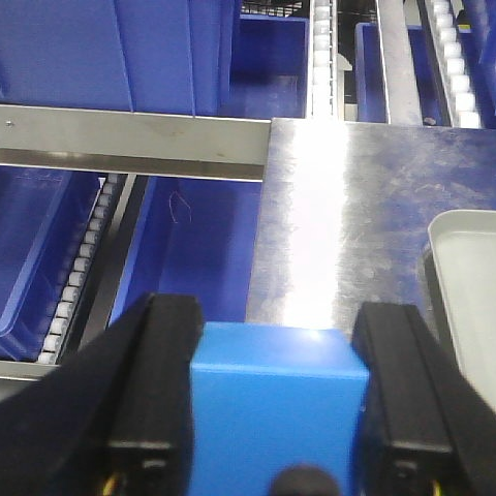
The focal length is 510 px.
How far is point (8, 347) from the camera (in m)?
0.891
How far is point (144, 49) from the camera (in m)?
0.484
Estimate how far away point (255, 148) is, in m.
0.575
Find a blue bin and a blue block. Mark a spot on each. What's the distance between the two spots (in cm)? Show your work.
Blue bin: pixel (16, 221), depth ~ 117.8 cm
Blue block: pixel (278, 392), depth ~ 9.1 cm
Gap in the image plane ~ 57.8 cm
Depth gap = 117.8 - 9.1 = 108.7 cm
Total distance = sqrt(gap in the image plane**2 + depth gap**2) = sqrt(57.8**2 + 108.7**2) = 123.1 cm
